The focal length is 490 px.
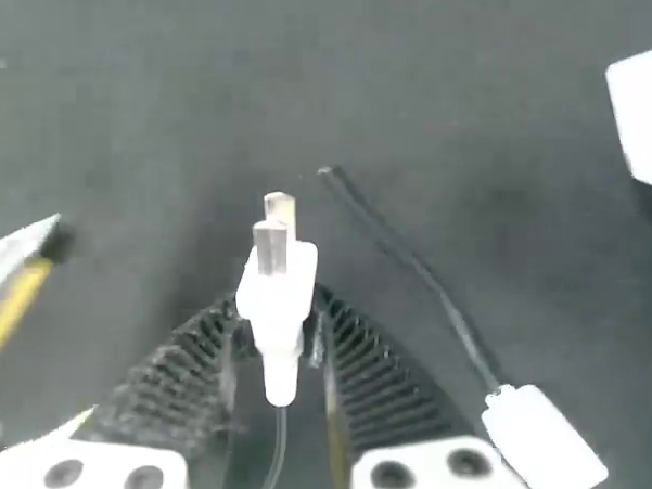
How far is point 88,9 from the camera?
0.205m

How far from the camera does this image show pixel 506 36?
0.643 feet

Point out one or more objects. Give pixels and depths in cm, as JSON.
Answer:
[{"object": "white two-prong plug", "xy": [278, 273], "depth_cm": 10.9}]

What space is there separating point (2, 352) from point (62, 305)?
0.045m

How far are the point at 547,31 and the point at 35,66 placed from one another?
21.6 cm

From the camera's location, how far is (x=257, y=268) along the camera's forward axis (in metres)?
0.110

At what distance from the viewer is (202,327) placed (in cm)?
10.8

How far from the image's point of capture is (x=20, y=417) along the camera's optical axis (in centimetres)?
25.8

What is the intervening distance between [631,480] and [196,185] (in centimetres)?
24.7

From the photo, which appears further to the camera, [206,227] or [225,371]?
[206,227]

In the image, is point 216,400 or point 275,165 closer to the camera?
point 216,400

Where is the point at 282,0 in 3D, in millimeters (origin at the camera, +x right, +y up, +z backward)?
(-18, 99, -199)

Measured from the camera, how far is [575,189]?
0.684 feet

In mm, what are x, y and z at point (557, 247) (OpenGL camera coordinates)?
(99, -1, -215)

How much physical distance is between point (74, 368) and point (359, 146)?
0.590ft

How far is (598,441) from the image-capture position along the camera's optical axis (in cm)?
23.6

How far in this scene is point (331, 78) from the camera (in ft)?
0.672

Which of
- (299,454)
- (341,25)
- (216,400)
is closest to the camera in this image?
(216,400)
